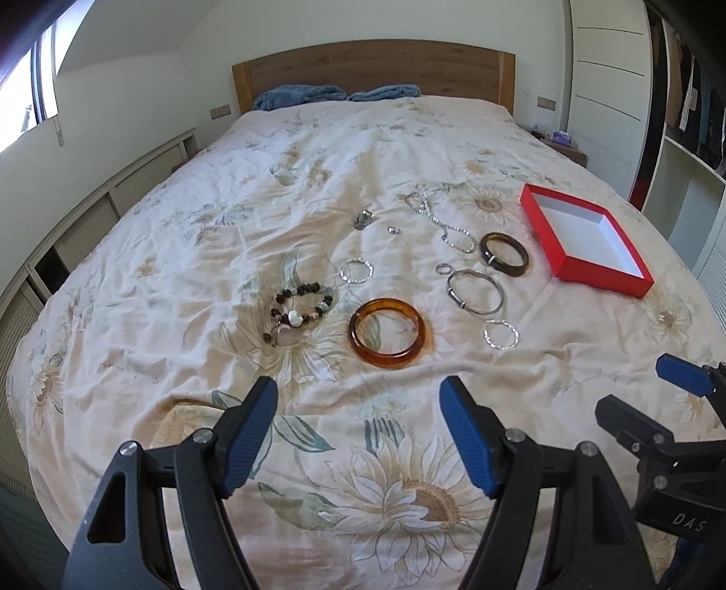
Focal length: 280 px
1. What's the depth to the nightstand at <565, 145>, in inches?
49.8 in
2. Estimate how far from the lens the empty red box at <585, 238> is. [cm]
35.6 cm
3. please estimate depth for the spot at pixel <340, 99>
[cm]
123.7 cm
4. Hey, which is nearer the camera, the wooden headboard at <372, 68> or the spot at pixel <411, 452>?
the spot at pixel <411, 452>
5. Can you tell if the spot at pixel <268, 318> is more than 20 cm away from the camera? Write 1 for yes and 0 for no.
1
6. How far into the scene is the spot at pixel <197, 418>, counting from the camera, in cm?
18.3 cm
